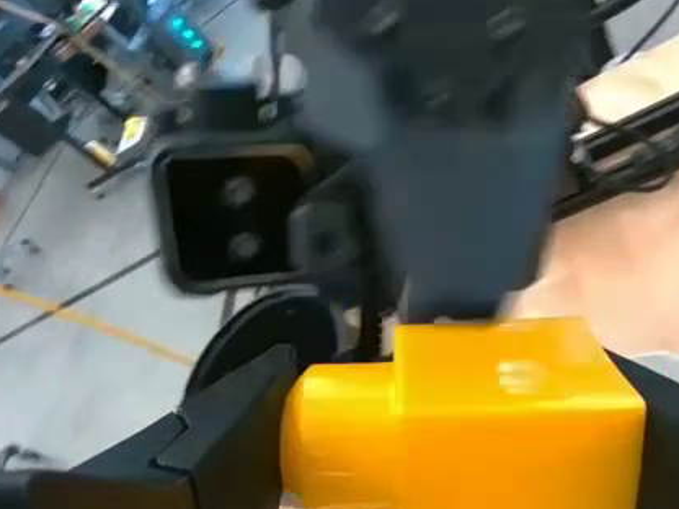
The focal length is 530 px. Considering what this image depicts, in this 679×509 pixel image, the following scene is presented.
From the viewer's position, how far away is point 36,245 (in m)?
4.80

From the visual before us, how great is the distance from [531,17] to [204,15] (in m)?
6.01

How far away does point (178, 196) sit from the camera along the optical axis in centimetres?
16.2

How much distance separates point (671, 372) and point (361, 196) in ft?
0.80

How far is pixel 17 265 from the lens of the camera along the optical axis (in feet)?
15.79

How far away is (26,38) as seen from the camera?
408.9 centimetres

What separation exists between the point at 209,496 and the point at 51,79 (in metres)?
4.70

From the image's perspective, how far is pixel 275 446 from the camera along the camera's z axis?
8.7 centimetres

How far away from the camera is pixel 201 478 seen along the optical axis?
0.06 meters

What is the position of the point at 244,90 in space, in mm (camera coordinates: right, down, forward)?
(-27, -48, 159)

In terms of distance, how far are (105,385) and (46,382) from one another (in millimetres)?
674

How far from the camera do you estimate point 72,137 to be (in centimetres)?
414.9

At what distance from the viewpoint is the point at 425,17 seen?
0.10 meters

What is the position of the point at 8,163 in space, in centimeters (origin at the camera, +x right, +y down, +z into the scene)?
(-306.8, -84.1, 521.9)

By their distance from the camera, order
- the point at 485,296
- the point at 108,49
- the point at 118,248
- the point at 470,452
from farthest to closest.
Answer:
the point at 108,49 > the point at 118,248 > the point at 485,296 > the point at 470,452

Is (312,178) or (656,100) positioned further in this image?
(656,100)

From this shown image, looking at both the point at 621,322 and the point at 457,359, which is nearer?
the point at 457,359

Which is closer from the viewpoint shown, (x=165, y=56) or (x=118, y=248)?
(x=118, y=248)

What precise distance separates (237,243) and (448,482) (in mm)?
113

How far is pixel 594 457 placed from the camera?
0.235 feet

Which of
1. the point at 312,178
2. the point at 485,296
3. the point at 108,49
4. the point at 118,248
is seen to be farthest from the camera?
the point at 108,49

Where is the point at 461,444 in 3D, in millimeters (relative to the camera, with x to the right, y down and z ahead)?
(17, 27, 73)

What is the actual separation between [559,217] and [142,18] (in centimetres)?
493.0
